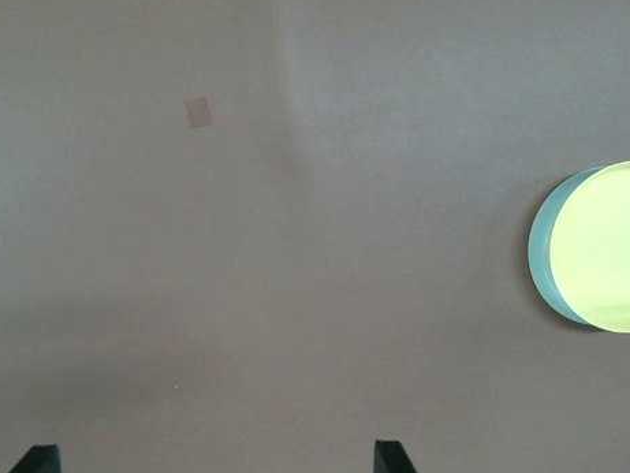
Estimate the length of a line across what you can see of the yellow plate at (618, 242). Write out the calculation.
True size ≈ 18.2 cm
Opposite edges: (617, 164), (617, 331)
Apparent size = 331 - 164 = 167 px
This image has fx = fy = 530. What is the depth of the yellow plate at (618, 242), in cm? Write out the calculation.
Depth = focal length * true size / apparent size = 530 * 18.2 / 167 = 57.8 cm
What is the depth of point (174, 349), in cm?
60.0
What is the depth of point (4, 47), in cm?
55.9
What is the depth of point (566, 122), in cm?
57.9
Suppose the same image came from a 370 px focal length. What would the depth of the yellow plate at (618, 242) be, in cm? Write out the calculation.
Depth = focal length * true size / apparent size = 370 * 18.2 / 167 = 40.3 cm
